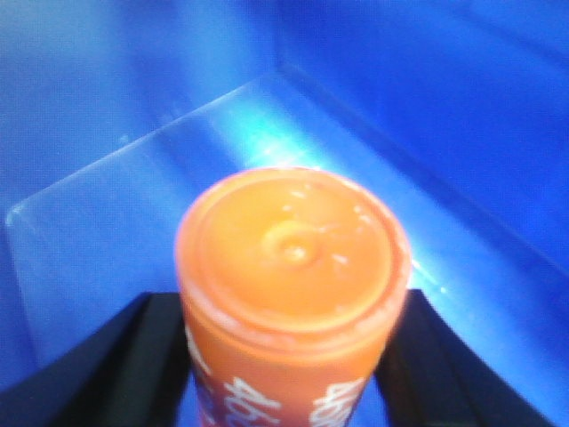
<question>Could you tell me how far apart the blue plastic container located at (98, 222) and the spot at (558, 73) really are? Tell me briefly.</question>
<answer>30.4 cm</answer>
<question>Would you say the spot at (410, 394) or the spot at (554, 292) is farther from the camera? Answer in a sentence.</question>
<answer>That would be the spot at (554, 292).</answer>
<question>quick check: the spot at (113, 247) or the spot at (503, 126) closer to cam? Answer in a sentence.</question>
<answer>The spot at (503, 126) is nearer.</answer>
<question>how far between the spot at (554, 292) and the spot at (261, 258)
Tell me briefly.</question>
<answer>Around 25.8 cm, point to point.</answer>
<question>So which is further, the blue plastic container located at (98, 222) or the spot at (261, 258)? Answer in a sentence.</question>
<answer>The blue plastic container located at (98, 222), it's more distant.</answer>
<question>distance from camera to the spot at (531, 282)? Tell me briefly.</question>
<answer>About 27.3 cm from the camera.</answer>
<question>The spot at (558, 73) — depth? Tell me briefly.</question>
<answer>20.9 cm or so.</answer>
